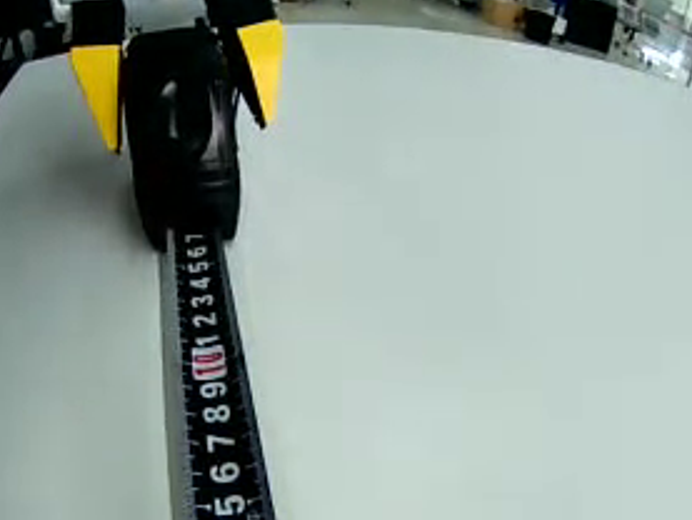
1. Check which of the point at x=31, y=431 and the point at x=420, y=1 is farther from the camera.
The point at x=420, y=1.
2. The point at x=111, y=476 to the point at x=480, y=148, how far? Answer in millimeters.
About 294 millimeters.
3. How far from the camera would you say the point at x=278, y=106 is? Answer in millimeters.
About 358 millimeters.
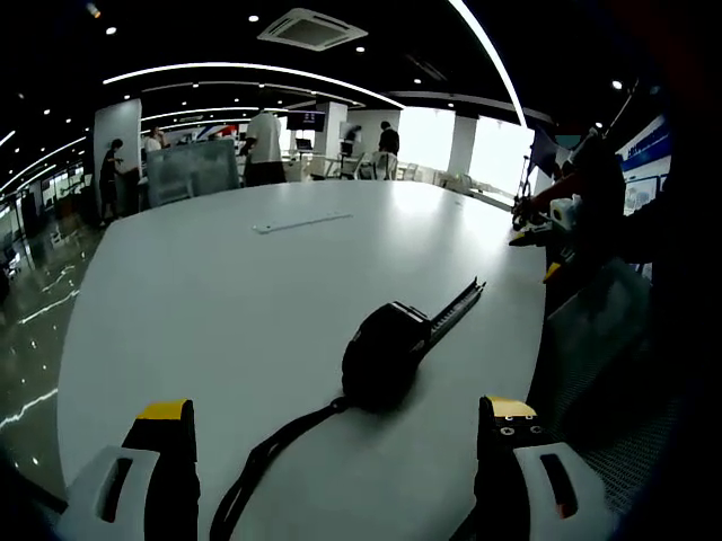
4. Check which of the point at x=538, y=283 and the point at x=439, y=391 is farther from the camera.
The point at x=538, y=283.
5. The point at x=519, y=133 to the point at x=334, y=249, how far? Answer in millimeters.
About 5469 millimeters.
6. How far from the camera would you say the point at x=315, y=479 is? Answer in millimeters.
About 133 millimeters.
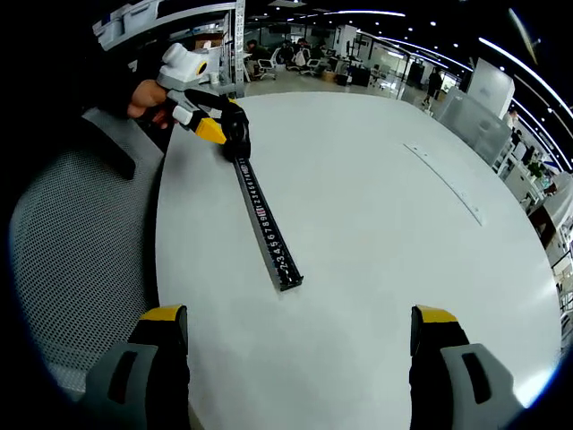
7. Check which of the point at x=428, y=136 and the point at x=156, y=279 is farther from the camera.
The point at x=428, y=136.
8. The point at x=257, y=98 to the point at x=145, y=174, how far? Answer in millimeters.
About 472 millimeters.
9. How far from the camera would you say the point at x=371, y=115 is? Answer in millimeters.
About 542 millimeters.
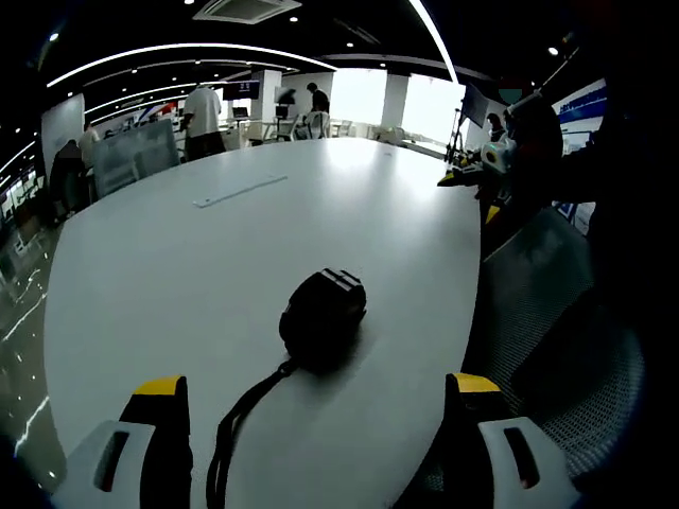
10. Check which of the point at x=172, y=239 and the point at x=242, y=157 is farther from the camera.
The point at x=242, y=157.
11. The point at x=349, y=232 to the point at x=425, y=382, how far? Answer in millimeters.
About 285 millimeters.
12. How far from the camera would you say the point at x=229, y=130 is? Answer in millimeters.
About 2855 millimeters.
